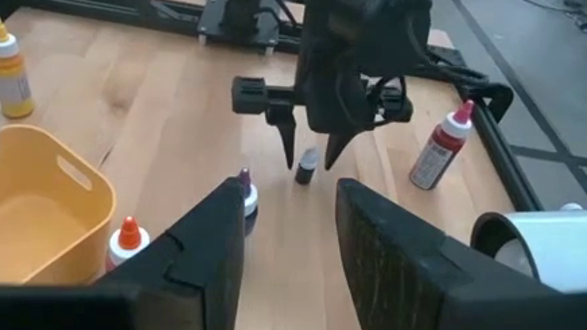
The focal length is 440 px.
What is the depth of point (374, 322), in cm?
8.1
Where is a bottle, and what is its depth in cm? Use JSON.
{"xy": [451, 131], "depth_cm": 47.4}
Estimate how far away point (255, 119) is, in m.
0.569
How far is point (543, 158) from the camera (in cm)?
203.9
